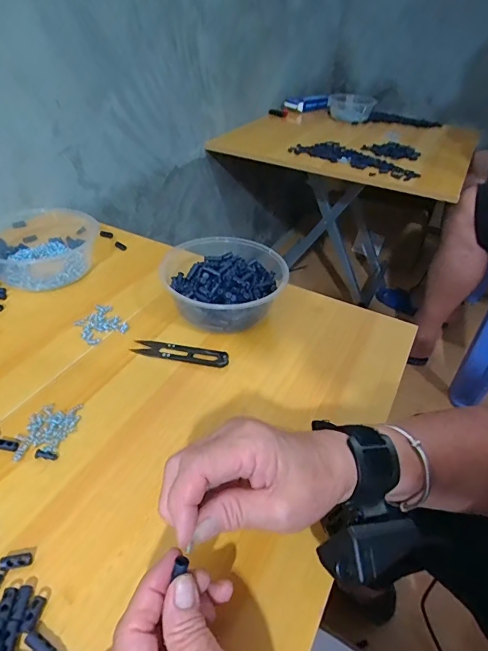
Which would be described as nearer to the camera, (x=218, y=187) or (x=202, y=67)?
(x=202, y=67)

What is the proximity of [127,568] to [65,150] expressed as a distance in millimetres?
583

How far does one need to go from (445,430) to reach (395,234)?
0.991 m

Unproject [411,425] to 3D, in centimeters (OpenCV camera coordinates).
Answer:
(12.5, 7.4, 31.0)

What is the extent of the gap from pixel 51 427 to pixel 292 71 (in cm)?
100.0

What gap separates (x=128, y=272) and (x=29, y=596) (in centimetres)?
36.5

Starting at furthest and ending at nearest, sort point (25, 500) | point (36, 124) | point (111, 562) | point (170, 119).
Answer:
1. point (170, 119)
2. point (36, 124)
3. point (25, 500)
4. point (111, 562)

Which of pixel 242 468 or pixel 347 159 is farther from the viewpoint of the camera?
pixel 347 159

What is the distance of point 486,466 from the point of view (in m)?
0.301

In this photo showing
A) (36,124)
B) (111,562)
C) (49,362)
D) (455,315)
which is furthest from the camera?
(455,315)

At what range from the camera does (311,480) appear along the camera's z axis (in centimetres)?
23.1

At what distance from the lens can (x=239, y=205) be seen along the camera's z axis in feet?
3.648

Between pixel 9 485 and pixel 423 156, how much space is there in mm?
824

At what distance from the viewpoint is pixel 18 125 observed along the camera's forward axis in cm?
55.4

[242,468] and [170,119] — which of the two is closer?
[242,468]

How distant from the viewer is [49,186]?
2.055 feet

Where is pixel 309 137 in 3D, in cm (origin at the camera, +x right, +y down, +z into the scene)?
(15.7, -45.1, 99.9)

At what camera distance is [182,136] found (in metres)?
0.832

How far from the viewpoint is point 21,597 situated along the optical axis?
25.0 cm

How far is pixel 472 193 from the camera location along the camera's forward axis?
699 millimetres

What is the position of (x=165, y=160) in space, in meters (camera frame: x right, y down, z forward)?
(-0.154, -0.323, 0.818)

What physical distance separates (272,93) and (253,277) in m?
0.782

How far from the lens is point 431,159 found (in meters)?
0.763
